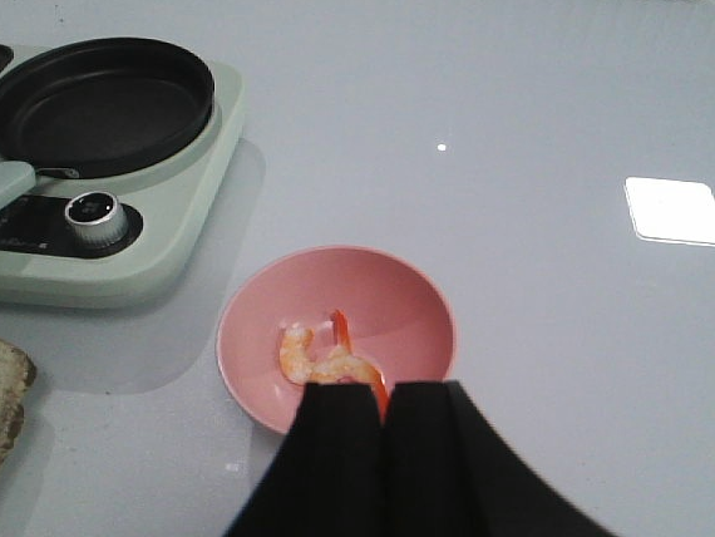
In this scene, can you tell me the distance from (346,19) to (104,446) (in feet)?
1.852

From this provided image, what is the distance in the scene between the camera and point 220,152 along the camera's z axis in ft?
1.545

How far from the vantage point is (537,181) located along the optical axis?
21.28 inches

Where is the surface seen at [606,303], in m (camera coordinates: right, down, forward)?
(0.181, 0.025, 0.447)

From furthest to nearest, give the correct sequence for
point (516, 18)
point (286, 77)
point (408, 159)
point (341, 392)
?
point (516, 18) → point (286, 77) → point (408, 159) → point (341, 392)

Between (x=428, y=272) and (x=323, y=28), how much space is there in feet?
1.295

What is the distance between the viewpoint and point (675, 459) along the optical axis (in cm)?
36.6

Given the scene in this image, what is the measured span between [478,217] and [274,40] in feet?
1.145

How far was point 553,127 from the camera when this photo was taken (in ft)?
1.958

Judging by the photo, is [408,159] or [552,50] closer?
[408,159]

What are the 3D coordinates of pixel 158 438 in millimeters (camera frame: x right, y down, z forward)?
(-118, 101, 373)

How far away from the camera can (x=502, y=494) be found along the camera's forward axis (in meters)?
0.076

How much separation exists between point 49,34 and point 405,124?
0.418m

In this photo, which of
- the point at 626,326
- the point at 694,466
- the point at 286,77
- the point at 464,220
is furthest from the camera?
the point at 286,77

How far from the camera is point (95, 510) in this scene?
0.344m

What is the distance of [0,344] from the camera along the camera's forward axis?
36.3 cm

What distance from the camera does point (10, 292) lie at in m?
0.393

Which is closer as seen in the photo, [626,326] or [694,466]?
[694,466]

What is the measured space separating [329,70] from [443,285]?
12.46 inches

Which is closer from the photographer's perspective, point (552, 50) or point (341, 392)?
point (341, 392)

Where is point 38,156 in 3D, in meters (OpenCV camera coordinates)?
(-0.223, -0.079, 0.441)

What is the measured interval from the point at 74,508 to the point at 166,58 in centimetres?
35.9

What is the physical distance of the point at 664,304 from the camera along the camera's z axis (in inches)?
17.60
